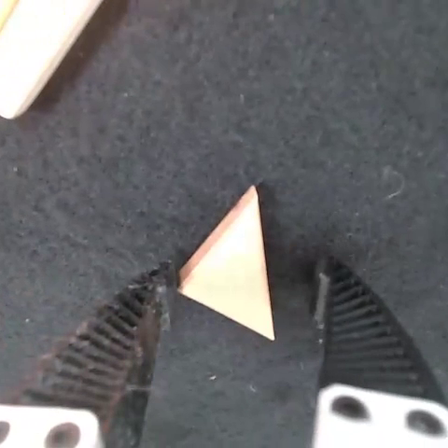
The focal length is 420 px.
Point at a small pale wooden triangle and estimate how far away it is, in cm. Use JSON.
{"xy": [233, 271], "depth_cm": 11.7}
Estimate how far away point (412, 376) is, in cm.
8.3
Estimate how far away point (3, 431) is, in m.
0.074
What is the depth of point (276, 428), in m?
0.156
